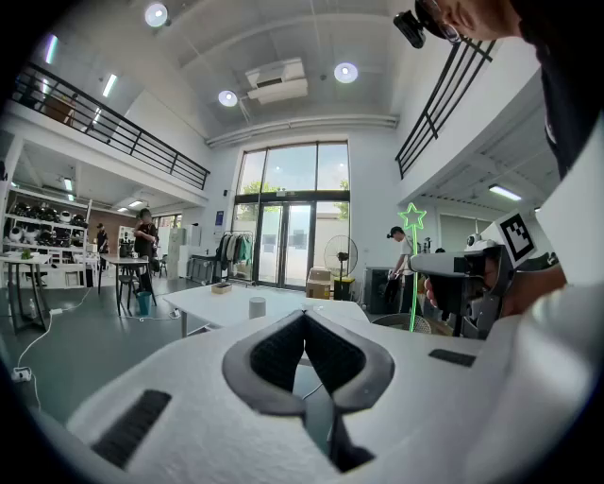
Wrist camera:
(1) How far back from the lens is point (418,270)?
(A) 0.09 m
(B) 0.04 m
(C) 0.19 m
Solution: (C) 0.19 m
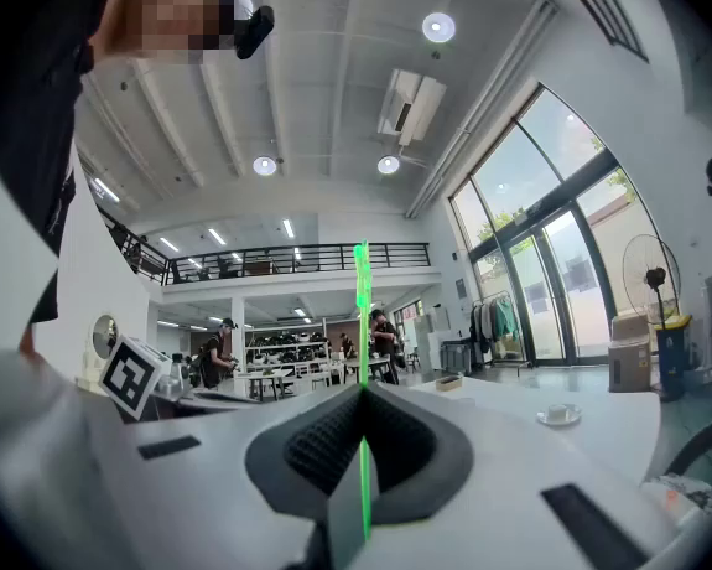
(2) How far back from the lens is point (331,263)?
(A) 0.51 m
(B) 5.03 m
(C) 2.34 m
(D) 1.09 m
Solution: (B) 5.03 m
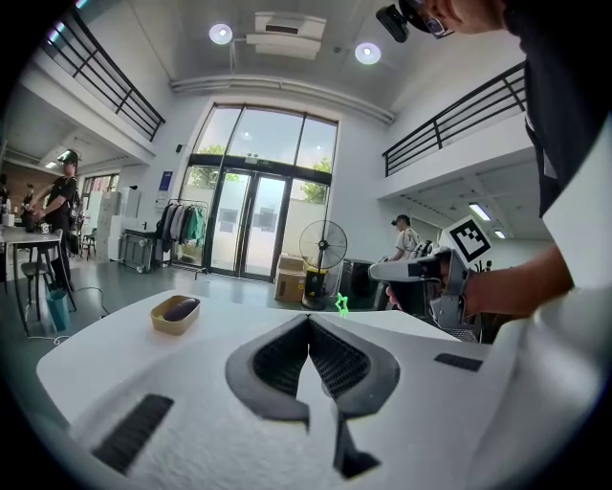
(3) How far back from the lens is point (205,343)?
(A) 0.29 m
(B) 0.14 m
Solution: (A) 0.29 m
